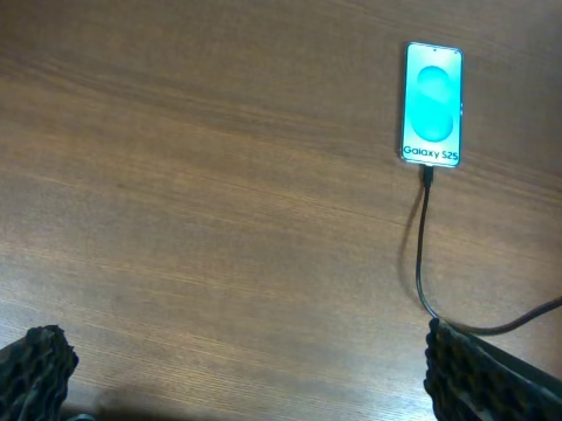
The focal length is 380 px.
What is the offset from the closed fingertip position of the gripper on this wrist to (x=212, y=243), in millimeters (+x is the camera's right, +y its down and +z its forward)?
(-64, 1, 300)

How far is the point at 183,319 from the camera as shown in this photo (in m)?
0.38

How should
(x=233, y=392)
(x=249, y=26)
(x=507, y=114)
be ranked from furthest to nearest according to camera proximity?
(x=507, y=114) → (x=249, y=26) → (x=233, y=392)

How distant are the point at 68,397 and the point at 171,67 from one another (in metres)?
0.36

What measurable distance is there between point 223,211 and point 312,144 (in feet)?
0.41

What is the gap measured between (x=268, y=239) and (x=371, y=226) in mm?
116

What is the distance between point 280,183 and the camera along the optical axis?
0.42 m

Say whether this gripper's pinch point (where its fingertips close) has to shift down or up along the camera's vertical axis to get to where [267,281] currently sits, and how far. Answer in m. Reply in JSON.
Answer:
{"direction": "down", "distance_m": 0.040}

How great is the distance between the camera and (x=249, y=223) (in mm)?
405

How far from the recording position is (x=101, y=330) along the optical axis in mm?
363

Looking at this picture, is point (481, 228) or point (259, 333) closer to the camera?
point (259, 333)

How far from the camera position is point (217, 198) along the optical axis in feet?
1.32

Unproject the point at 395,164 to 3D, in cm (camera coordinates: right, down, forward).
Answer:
(12.9, -5.3, 44.4)

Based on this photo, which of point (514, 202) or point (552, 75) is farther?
point (552, 75)

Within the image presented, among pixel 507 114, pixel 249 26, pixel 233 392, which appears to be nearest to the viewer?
pixel 233 392

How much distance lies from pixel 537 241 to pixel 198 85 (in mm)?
429

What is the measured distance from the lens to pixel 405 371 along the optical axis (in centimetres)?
41.2

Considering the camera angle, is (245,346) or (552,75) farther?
(552,75)

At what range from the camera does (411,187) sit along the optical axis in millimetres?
443

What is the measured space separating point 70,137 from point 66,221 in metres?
0.09

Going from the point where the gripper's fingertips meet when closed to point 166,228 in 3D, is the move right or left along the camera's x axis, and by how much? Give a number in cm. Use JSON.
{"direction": "left", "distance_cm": 11.1}

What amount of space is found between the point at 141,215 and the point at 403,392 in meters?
0.33

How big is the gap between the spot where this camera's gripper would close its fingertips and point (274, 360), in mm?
319

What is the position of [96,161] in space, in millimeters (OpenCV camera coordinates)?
(-194, -51, 385)

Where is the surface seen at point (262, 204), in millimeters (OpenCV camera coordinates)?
(-20, -7, 410)

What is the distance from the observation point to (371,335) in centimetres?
41.1

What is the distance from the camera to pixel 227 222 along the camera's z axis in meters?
0.40
